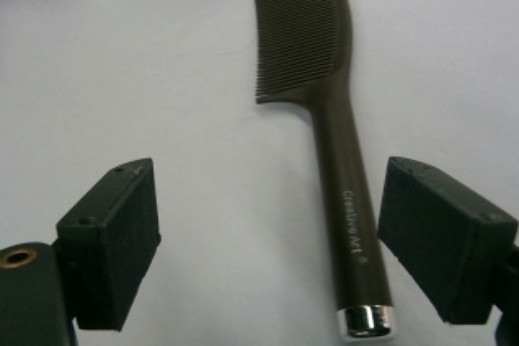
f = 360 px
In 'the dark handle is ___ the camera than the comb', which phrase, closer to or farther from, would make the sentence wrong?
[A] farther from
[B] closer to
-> [A] farther from
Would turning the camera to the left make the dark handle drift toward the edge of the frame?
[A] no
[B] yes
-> [B] yes
